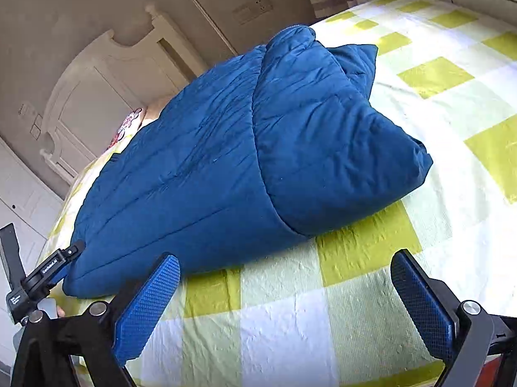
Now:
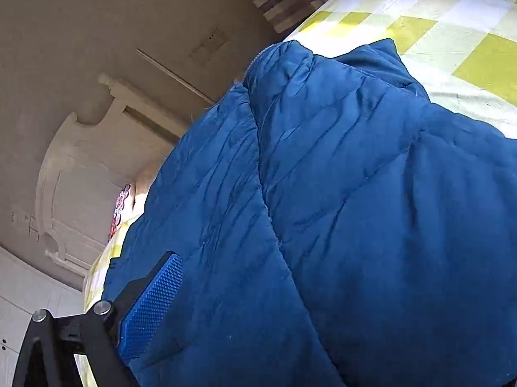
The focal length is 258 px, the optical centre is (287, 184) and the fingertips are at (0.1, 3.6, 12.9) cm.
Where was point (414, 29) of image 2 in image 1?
[396, 43]
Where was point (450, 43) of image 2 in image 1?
[411, 56]
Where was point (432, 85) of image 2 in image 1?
[380, 78]
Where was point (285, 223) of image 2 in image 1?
[258, 118]
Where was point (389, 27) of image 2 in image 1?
[382, 37]
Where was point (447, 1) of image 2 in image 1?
[432, 30]
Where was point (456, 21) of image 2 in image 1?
[426, 44]
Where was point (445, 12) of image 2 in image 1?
[423, 37]
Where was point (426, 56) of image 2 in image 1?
[389, 60]
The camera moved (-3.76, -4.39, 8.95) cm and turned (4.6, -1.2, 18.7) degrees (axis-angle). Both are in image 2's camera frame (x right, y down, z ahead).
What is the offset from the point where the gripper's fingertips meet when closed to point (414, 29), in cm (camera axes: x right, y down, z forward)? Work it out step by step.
In image 1: (396, 43)
Lens distortion: too large to triangulate
Depth ≈ 18.5 cm
Right of the camera ≈ 11.7 cm
Down from the camera ≈ -14.3 cm
From the fingertips = (right, down, depth) - fingertips = (11.7, -14.3, 18.5) - (0.1, 3.6, 12.9) = (11.6, -17.9, 5.6) cm
Between the fingers? no
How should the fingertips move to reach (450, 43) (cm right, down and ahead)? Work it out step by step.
In image 1: (411, 56)
Lens distortion: too large to triangulate
Depth ≈ 14.8 cm
Right of the camera ≈ 12.7 cm
Down from the camera ≈ -10.9 cm
From the fingertips = (right, down, depth) - fingertips = (12.7, -10.9, 14.8) - (0.1, 3.6, 12.9) = (12.6, -14.5, 1.9) cm
Between the fingers? no
